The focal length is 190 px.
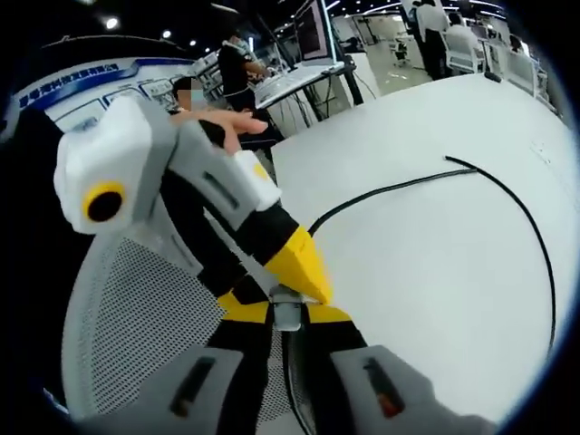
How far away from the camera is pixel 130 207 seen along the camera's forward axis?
0.260ft

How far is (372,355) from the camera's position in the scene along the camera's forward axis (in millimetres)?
50

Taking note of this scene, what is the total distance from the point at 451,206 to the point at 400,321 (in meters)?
0.168

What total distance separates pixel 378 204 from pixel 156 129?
0.270m

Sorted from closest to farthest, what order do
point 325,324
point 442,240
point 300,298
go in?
point 325,324 → point 300,298 → point 442,240

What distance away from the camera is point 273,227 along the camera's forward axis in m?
0.098

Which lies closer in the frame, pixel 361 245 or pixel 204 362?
pixel 204 362

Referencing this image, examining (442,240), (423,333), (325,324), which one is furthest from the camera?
(442,240)

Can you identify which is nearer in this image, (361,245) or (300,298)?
(300,298)

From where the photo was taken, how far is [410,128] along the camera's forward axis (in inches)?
12.58

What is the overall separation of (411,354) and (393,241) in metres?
0.139

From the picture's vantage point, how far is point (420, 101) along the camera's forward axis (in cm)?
36.3

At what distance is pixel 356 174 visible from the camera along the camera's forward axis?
31.1 centimetres

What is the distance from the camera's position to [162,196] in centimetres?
10.5

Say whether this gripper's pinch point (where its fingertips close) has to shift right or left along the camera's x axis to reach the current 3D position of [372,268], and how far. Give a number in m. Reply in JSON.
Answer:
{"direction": "right", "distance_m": 0.093}

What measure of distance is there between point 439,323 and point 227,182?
0.743ft

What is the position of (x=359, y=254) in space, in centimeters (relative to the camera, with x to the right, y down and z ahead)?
(8.6, 4.4, 22.8)

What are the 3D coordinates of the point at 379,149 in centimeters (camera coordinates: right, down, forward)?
(17.0, -13.4, 32.4)

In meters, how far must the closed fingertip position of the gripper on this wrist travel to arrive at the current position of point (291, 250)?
0.053

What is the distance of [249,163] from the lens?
9.9 centimetres

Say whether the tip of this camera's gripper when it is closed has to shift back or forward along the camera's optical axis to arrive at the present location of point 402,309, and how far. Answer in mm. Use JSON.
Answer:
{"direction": "forward", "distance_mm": 37}

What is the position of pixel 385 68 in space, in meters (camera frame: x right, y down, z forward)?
(2.059, -3.279, 2.788)

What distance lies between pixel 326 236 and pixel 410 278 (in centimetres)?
13.0

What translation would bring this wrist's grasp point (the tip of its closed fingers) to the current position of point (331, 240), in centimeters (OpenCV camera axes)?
(5.2, -3.3, 13.4)

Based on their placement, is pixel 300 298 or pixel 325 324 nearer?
pixel 325 324

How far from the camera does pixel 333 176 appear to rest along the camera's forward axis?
1.108 feet

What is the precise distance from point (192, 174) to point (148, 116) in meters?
0.043
